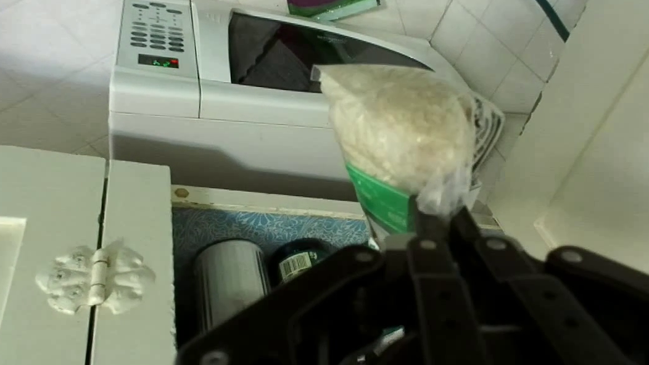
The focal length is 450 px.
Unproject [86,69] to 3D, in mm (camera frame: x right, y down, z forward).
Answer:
(-342, -164, 672)

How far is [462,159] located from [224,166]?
397 millimetres

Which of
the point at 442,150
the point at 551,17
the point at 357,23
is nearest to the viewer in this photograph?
the point at 442,150

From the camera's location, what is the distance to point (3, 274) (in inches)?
11.16

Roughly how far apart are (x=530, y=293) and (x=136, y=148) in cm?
44.4

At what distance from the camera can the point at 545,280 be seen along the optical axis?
101 millimetres

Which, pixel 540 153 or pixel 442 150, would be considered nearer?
pixel 442 150

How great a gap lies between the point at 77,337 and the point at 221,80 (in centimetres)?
28.5

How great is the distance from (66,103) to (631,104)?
726 mm

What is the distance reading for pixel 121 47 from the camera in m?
0.477

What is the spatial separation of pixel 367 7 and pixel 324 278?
621 mm

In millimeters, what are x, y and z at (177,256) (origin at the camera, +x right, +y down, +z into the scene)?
(-140, 71, 443)

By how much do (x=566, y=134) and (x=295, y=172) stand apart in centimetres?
29.9

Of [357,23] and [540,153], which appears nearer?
[540,153]

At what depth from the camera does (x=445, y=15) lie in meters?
0.730

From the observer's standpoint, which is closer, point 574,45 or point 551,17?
point 574,45

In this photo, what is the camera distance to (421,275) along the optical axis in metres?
0.105

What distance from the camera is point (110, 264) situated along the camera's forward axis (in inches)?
12.02

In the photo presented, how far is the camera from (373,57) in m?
0.669

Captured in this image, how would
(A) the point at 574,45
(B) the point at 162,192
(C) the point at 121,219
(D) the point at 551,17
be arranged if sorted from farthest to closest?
(D) the point at 551,17
(A) the point at 574,45
(B) the point at 162,192
(C) the point at 121,219

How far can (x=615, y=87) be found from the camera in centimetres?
37.5

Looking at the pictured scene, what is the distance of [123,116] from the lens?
440 millimetres

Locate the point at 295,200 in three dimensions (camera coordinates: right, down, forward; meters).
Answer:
(-0.029, 0.018, 0.464)
